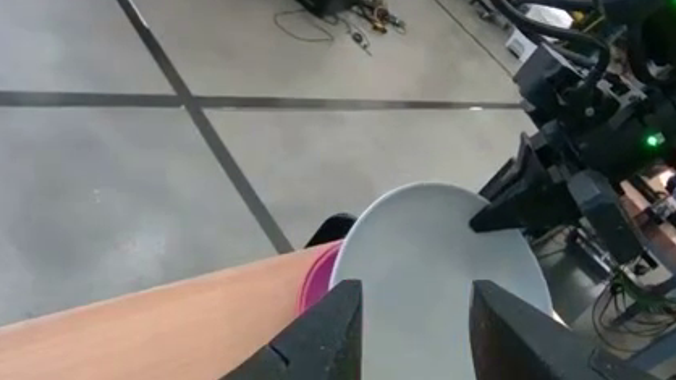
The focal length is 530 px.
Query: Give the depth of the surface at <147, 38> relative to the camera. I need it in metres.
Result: 2.401
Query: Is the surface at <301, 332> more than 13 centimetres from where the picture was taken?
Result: Nope
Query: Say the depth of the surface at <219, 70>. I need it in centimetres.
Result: 250.2
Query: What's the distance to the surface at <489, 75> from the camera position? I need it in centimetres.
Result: 464.0
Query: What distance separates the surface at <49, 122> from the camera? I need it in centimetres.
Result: 176.7
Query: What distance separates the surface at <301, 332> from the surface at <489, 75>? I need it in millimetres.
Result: 4873
